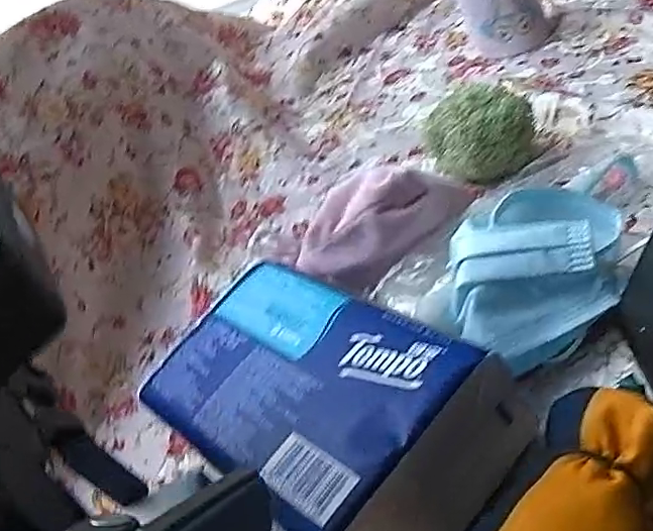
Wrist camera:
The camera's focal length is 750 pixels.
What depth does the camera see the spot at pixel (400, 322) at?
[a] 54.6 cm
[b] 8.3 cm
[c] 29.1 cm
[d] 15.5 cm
[c]
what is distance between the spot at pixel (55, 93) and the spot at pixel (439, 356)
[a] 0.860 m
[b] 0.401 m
[b]
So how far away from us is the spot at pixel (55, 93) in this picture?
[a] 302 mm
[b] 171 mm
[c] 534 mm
[c]
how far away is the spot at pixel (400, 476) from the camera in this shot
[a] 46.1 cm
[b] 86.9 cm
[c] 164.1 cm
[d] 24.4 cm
[d]
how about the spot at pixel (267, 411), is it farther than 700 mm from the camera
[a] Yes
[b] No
[b]
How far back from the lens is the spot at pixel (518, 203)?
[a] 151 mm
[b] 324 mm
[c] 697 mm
[b]
